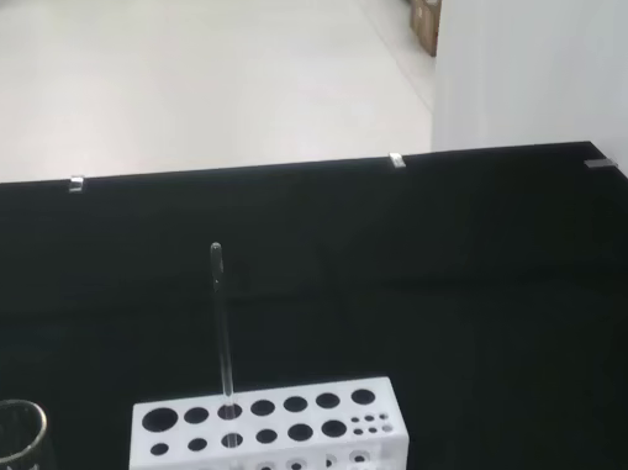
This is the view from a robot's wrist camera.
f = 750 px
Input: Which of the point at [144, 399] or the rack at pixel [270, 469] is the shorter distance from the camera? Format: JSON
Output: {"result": "rack at pixel [270, 469]"}
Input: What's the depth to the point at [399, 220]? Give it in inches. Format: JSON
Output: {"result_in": 42.0}
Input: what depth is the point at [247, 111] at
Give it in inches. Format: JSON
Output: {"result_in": 118.8}
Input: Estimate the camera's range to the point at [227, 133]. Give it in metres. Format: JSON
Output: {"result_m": 2.851}
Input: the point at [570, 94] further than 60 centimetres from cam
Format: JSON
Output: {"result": true}
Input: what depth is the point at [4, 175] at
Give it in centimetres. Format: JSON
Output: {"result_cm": 256.0}
